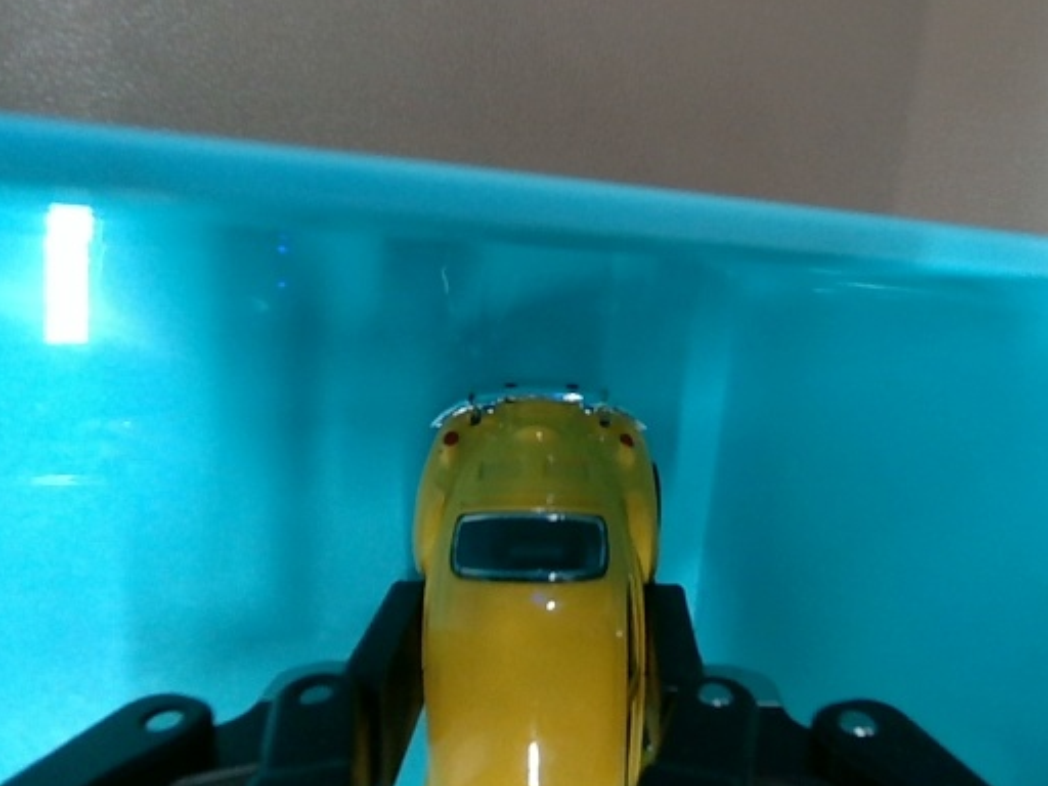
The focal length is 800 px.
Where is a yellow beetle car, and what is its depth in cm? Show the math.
Location: (541, 498)
Opposite edges: (426, 599), (643, 599)
Size in pixels = 643 - 426 = 217 px
Actual size ≈ 3.6 cm
Distance from the camera = focal length * actual size / size in pixels = 800 * 3.6 / 217 = 13.3 cm
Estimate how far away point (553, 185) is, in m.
0.10
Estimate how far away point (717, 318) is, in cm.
17.5
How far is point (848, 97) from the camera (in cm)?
17.8
